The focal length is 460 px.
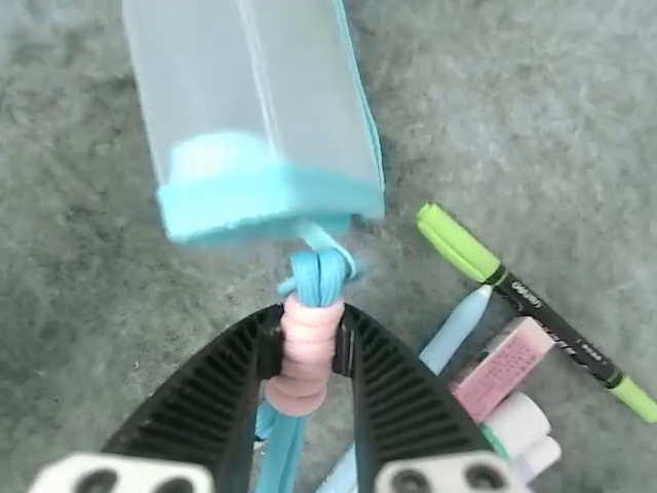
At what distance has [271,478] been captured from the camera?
135mm

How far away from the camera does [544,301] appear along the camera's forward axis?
21.7 centimetres

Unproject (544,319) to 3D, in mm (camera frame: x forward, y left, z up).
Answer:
(212, -94, -33)

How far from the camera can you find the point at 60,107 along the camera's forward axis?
0.696 ft

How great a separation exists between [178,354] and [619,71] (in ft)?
0.805

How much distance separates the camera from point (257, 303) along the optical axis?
212 mm

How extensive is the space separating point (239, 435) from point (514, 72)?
204 mm

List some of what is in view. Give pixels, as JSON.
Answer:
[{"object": "blue cord", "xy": [318, 272]}]

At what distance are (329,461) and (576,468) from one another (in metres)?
0.112

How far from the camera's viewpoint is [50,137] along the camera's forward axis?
21.2 cm

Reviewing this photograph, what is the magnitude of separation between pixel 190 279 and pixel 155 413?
130mm

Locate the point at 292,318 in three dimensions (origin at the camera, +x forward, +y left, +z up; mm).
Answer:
(120, 12, -19)

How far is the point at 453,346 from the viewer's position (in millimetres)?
205

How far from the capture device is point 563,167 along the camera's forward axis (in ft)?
0.725

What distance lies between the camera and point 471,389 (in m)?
0.203
